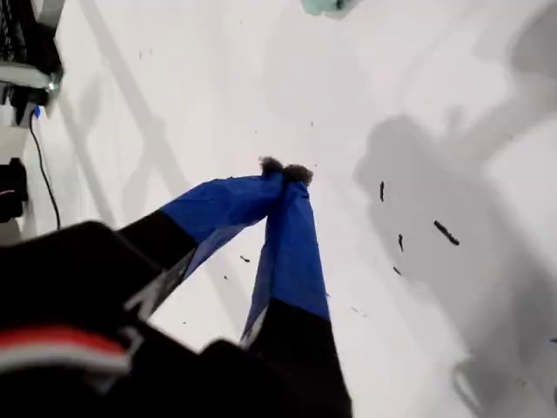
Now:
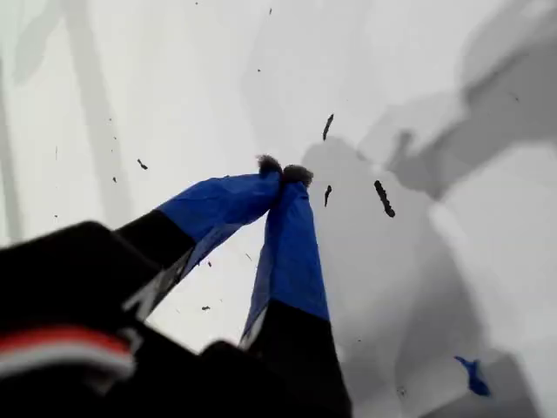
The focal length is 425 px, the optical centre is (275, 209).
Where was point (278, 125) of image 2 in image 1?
[350, 205]
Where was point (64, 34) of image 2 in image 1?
[168, 187]
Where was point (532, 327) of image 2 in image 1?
out of view
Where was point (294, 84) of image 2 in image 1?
[353, 173]
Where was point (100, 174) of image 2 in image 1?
[213, 285]
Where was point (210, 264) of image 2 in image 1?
hidden
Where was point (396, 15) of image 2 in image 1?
[414, 107]
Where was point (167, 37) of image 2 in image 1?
[248, 168]
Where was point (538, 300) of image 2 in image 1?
out of view
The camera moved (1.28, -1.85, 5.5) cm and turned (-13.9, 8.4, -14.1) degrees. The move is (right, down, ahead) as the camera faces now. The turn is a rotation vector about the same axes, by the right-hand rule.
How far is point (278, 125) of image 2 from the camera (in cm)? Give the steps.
Same point in image 1: (350, 205)
Lens distortion: small
With the camera's turn undone = (350, 205) rotated by (13.9, -8.4, 14.1) degrees = (300, 113)
Shift in x = 300 - 278 = 22 px
Pixels from centre = 300 - 275 = 25 px
Depth = (focal length × move right - pixels from centre × move ahead) / shift = (425 × 1.28 - 25 × 5.5) / 22 = (544 - 137.5) / 22 = 406.5 / 22 = 18.5 cm
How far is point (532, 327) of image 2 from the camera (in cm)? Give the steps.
Same point in image 1: out of view, so can't triangulate
Depth by eye ≈ 13.9 cm
